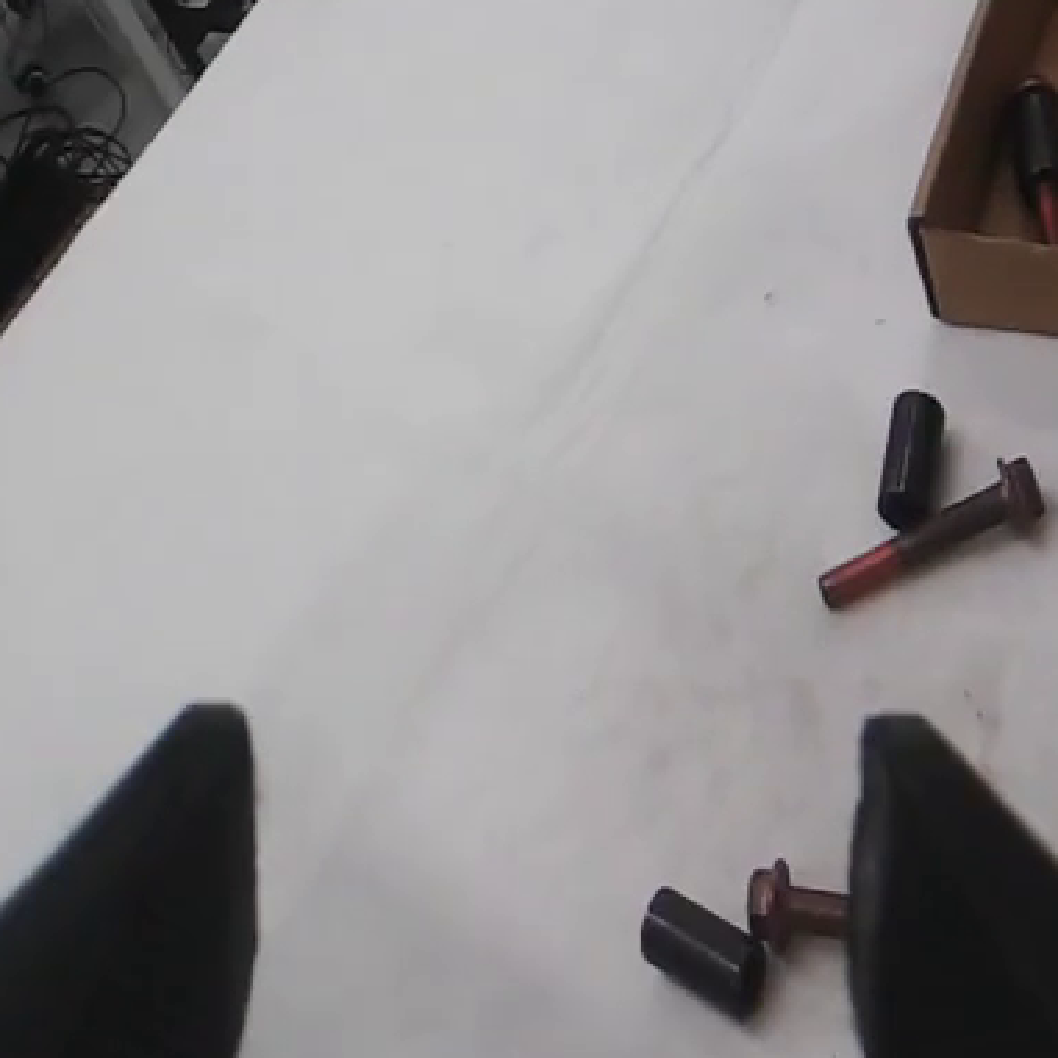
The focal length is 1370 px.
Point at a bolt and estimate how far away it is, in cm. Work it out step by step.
Position in the image: (1012, 501)
Endpoints: (836, 610), (1037, 480)
Size in the image = √((1037 − 836)² + (610 − 480)²) = 239 px
Physical size ≈ 6.5 cm
Depth = focal length × physical size ÷ size in the image = 1370 × 6.5 ÷ 239 = 37.3 cm
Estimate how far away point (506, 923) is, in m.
0.372
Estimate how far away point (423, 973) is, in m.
0.375
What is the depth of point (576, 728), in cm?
39.7
